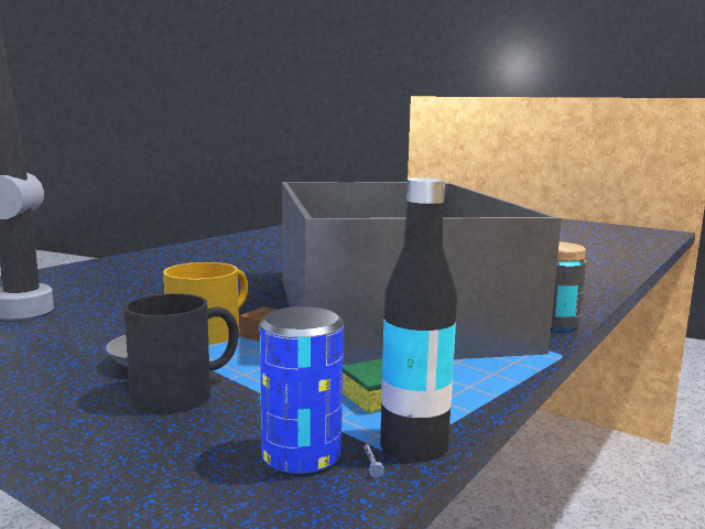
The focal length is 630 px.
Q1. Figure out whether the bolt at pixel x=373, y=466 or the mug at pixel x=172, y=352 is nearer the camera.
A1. The bolt

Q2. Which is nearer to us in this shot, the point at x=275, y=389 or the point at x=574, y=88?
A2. The point at x=275, y=389

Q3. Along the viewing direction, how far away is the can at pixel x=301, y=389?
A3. Approximately 0.479 m

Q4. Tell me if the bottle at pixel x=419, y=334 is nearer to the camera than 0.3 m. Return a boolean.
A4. False

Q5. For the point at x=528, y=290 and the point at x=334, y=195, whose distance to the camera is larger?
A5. The point at x=334, y=195

